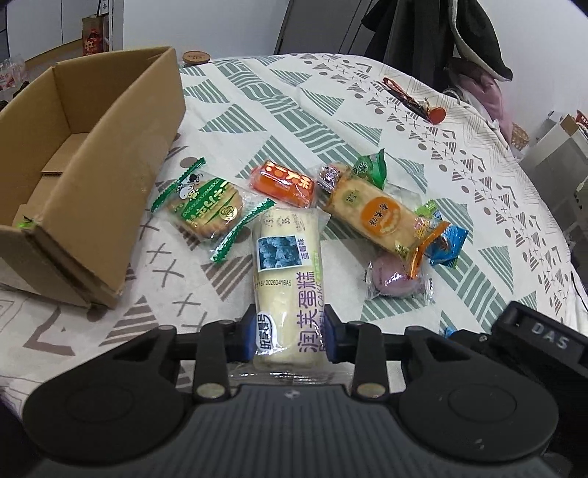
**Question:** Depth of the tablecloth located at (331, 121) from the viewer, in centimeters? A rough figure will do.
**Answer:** About 33 centimeters from the camera.

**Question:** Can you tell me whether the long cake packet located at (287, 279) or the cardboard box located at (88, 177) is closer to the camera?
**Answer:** The cardboard box, I think.

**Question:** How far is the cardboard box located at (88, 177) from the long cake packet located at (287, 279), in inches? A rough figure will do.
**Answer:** I get 5 inches.

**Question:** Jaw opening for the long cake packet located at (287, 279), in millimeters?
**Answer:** About 37 millimeters.

